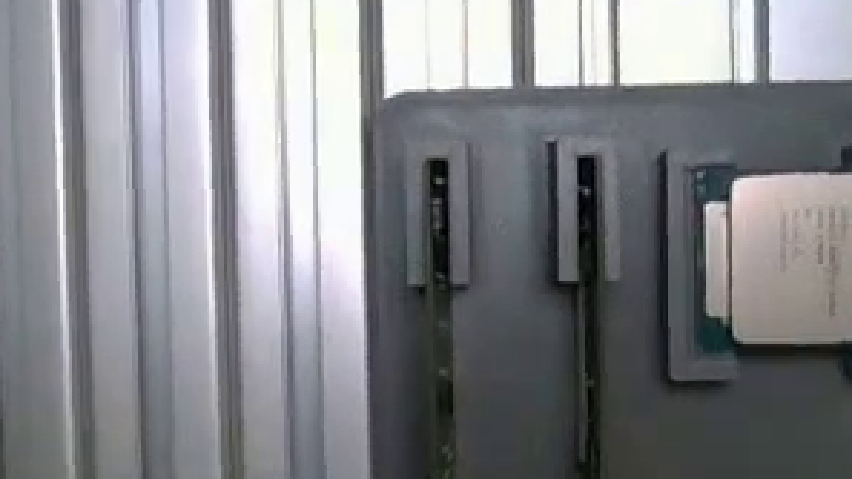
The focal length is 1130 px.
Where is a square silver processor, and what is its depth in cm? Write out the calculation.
Pixel: (807, 230)
Endpoints: (814, 173), (814, 345)
Apparent span = 345 - 173 = 172 px
Physical span ~ 4.2 cm
Distance = focal length * physical span / apparent span = 1130 * 4.2 / 172 = 27.6 cm
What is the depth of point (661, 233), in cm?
28.7
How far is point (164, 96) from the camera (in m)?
0.296
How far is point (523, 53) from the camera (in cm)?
29.6
